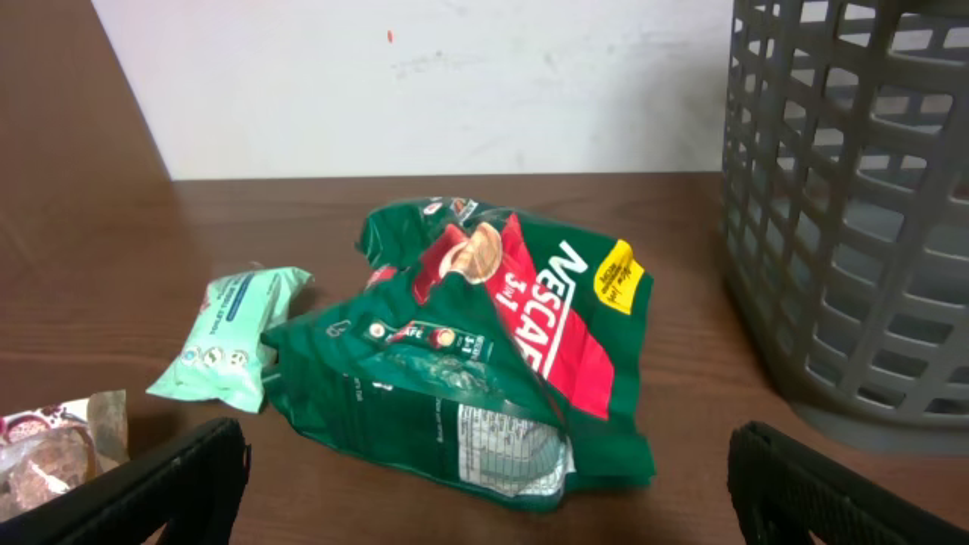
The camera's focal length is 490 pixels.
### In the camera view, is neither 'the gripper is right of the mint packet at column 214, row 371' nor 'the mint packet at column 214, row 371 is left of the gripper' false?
yes

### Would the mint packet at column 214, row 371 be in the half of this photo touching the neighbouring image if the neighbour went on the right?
no

